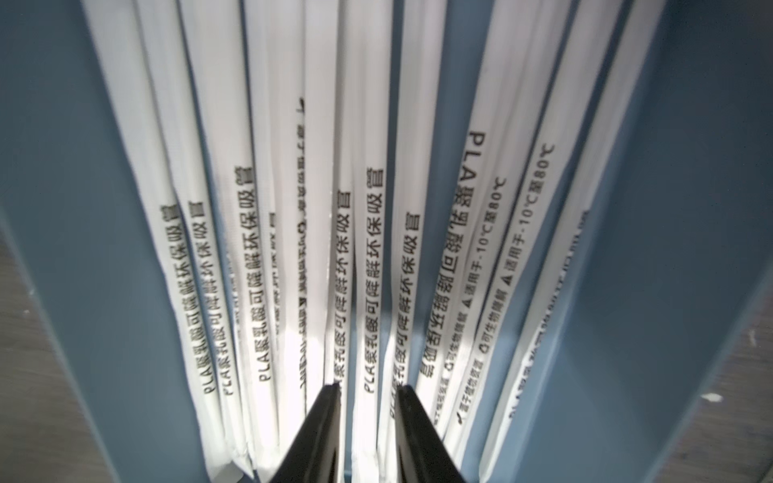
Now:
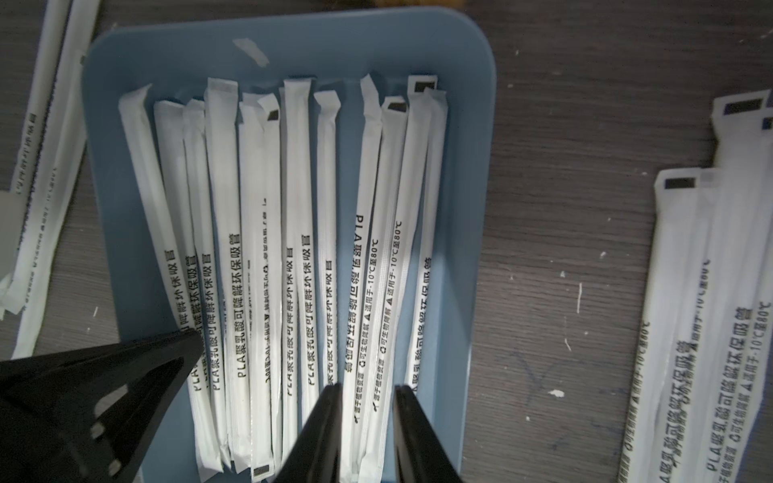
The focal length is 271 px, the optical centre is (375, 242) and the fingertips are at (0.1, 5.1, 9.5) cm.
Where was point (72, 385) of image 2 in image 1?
out of view
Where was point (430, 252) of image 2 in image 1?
[590, 203]
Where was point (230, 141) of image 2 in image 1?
out of view
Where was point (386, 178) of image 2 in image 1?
[541, 58]
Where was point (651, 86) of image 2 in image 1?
out of view
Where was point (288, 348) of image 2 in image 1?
[336, 346]
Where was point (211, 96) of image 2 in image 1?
out of view
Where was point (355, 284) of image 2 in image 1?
[454, 253]
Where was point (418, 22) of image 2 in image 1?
out of view
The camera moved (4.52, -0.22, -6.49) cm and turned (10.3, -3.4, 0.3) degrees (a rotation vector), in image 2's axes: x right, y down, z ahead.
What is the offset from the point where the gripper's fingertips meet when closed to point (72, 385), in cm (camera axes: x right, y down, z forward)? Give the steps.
Match in image 1: out of view, so can't triangulate
Estimated depth ≈ 10.7 cm
Right of the camera ≈ -12.0 cm
Down from the camera ≈ 5.3 cm
Offset = (right, down, depth) - fingertips = (-12.0, 5.3, 10.7) - (0.1, 5.1, 9.5) = (-12.1, 0.2, 1.2) cm
Between the fingers? no
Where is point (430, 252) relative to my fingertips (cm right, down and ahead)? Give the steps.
Match in image 1: (590, 203)
Lens distortion: small
Without the rotation = (590, 203) rotated by (-10.3, 3.4, -0.3) degrees = (615, 250)
Disparity in x = 615 - 430 = 185 px
Pixels from centre = 615 - 375 = 240 px
Depth = (focal length * move right - pixels from centre * move ahead) / disparity = (271 * 4.52 - 240 * (-6.49)) / 185 = (1224.92 - (-1557.6)) / 185 = 2782.52 / 185 = 15.0 cm
Right of the camera = (x - centre x) * depth / focal length = (430 - 375) * 15.0 / 271 = 3.0 cm
Down from the camera = (y - centre y) * depth / focal length = (252 - 242) * 15.0 / 271 = 0.6 cm
Offset = (right, down, depth) - fingertips = (3.0, 0.6, 15.0) - (0.1, 5.1, 9.5) = (2.9, -4.5, 5.5) cm
Between the fingers? no
